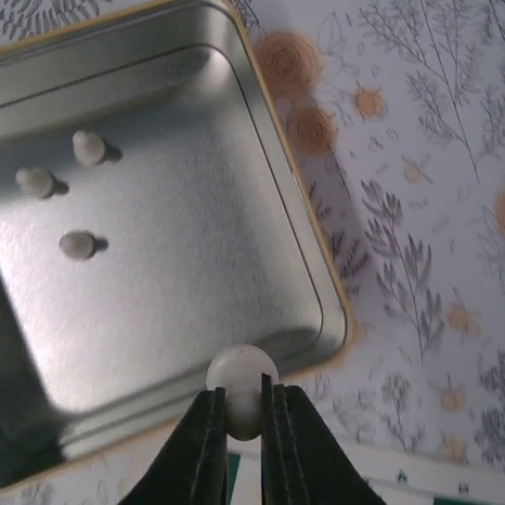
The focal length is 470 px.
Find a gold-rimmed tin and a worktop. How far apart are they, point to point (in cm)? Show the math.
Gold-rimmed tin: pixel (193, 267), depth ≈ 25.5 cm
Worktop: pixel (486, 115), depth ≈ 27.9 cm
Gap in the image plane ≈ 19.6 cm
Depth gap = 27.9 - 25.5 = 2.4 cm
Distance = √(gap in the image plane² + depth gap²) = √(19.6² + 2.4²) = 19.7 cm
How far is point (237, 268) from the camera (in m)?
0.26
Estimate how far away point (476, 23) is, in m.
0.28
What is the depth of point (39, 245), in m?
0.25
